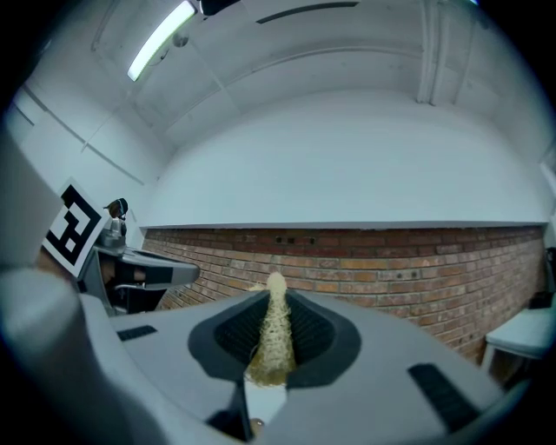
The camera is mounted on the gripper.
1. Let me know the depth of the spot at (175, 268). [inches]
I'd estimate 4.7 in.
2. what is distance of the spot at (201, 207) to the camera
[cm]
Roughly 92.4 cm from the viewpoint.
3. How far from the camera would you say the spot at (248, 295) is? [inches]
3.8 in, roughly.
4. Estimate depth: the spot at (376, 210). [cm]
Estimated at 50.5 cm.
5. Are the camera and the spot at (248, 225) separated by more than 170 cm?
no
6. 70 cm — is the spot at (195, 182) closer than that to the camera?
no
